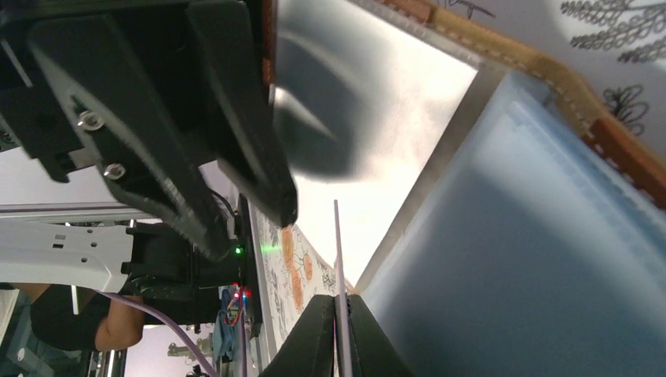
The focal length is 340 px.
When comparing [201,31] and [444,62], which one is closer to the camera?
[444,62]

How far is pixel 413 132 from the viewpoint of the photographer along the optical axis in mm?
94

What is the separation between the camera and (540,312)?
0.207ft

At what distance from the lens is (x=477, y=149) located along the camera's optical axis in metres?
0.074

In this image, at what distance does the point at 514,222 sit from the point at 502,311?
0.020 meters

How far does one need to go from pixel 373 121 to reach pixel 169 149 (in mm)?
62

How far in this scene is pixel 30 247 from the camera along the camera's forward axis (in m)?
0.319

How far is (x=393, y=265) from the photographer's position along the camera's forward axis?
114 millimetres

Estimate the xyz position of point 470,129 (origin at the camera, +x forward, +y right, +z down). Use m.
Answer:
(0.076, 0.031, -0.014)

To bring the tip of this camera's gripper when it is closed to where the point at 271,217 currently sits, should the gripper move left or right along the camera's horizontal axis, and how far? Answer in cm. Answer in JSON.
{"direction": "left", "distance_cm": 2.1}

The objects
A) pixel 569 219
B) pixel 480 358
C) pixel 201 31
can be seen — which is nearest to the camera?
pixel 569 219

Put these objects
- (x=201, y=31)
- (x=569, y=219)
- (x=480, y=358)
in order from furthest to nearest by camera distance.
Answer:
(x=201, y=31) → (x=480, y=358) → (x=569, y=219)

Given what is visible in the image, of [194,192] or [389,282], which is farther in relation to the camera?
[389,282]

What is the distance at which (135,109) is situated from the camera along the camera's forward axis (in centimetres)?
8.7

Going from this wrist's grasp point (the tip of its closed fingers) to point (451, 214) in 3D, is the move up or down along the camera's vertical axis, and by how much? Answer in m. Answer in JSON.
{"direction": "up", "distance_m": 0.028}

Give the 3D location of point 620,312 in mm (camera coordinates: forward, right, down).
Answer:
(51, 44, 18)

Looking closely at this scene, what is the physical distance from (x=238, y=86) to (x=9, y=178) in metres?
0.764

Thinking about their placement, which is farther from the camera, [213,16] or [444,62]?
[213,16]

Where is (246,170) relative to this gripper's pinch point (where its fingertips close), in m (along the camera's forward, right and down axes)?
(0.023, -0.033, -0.041)

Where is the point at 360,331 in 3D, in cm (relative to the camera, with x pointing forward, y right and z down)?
(6.9, 0.5, 2.9)

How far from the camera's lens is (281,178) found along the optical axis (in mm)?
91

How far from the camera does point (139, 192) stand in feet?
0.383

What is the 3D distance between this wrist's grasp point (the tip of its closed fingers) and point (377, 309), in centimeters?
3.7

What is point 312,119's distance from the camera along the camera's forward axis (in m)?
0.147

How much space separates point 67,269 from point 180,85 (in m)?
0.313

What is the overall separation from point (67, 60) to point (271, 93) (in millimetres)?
88

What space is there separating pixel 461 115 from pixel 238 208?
464 mm
